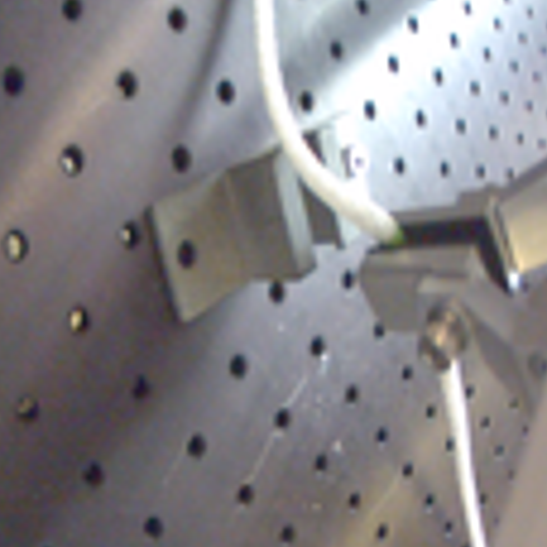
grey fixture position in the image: (237, 232)
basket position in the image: Not in view.
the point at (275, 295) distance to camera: 18.4 centimetres.
